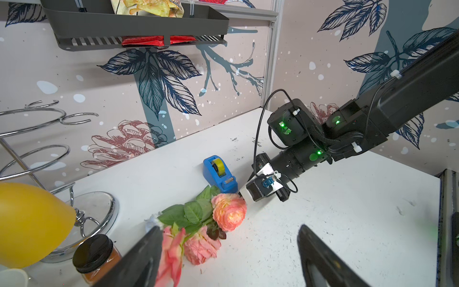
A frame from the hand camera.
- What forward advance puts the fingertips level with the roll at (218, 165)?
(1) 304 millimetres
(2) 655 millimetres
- 1
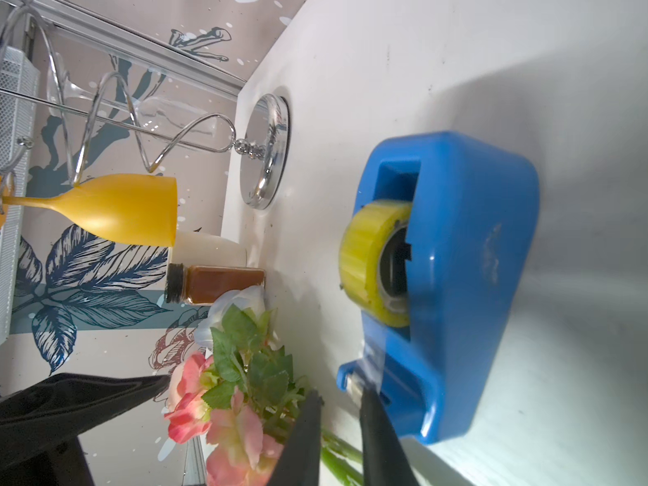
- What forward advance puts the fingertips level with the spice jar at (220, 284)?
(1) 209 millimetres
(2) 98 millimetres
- 1
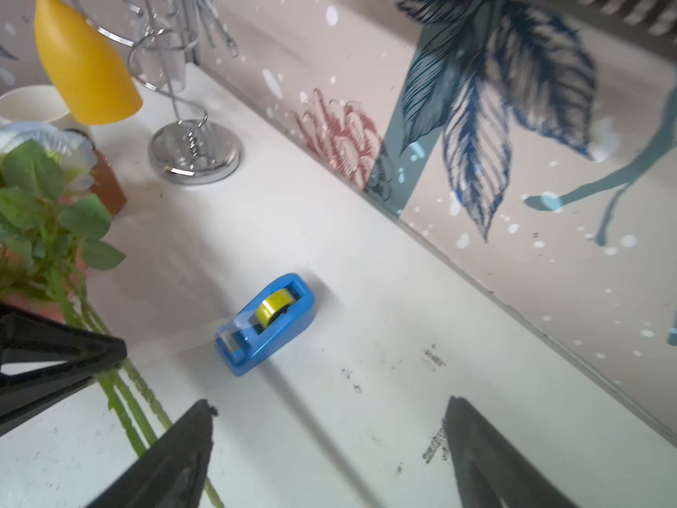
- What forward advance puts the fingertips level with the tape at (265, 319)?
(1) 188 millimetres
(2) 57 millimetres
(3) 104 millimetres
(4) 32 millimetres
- 1
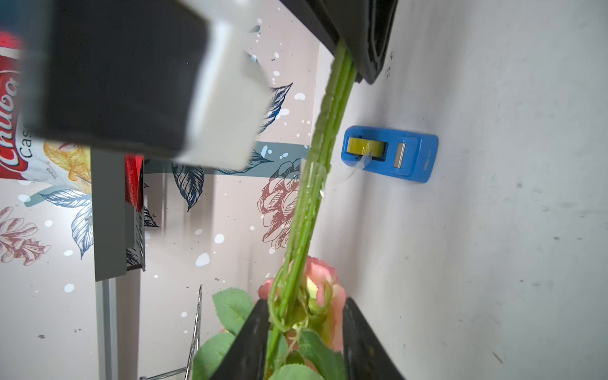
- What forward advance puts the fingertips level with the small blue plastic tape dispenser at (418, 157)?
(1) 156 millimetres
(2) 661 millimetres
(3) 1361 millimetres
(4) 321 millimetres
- 1
